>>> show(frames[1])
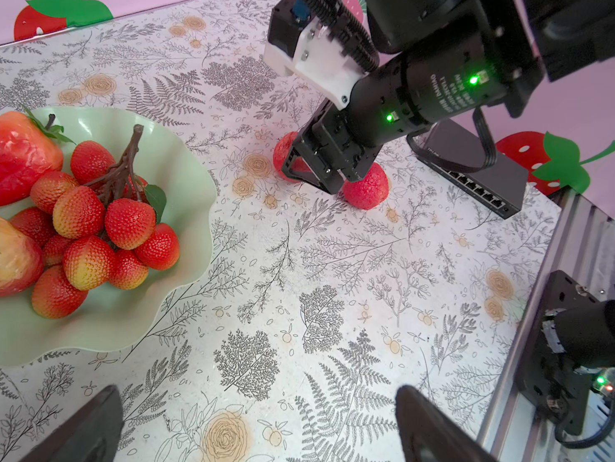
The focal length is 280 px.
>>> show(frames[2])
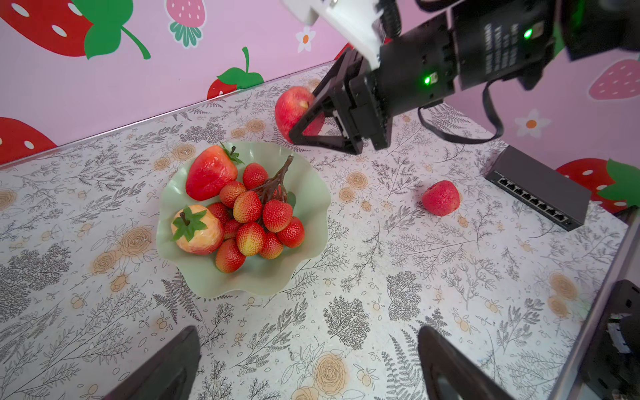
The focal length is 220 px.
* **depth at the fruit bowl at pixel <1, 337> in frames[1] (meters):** 0.163
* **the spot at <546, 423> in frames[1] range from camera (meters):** 0.340
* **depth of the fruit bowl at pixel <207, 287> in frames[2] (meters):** 0.258
